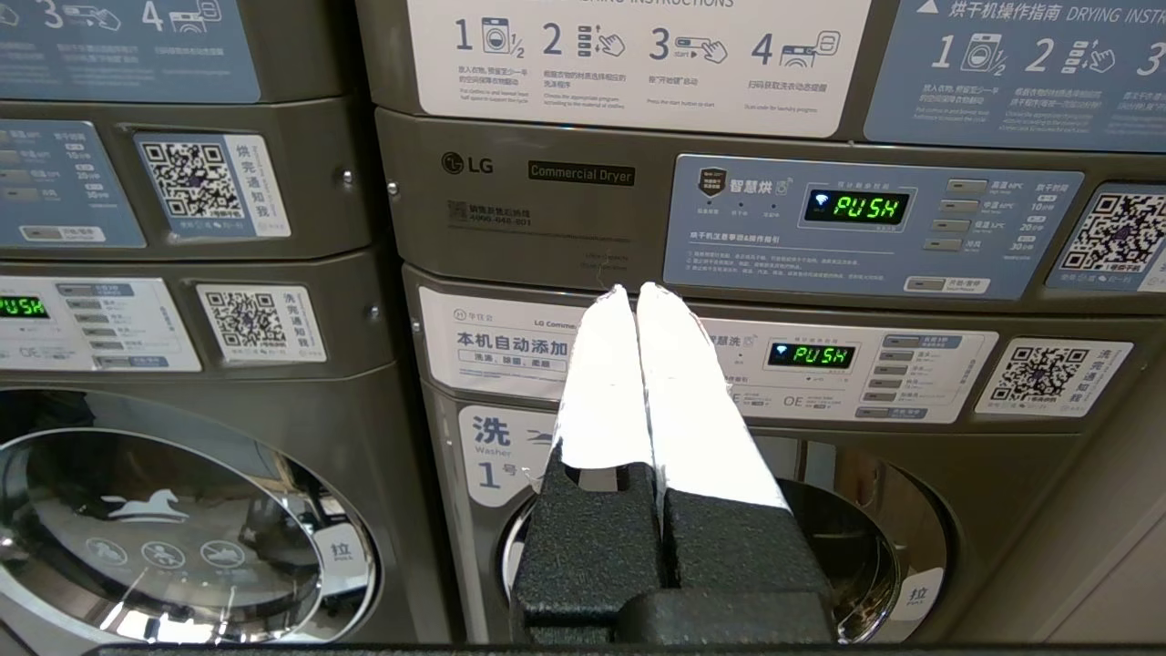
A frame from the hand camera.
At full length, the control panel measures close to 28.1 cm.
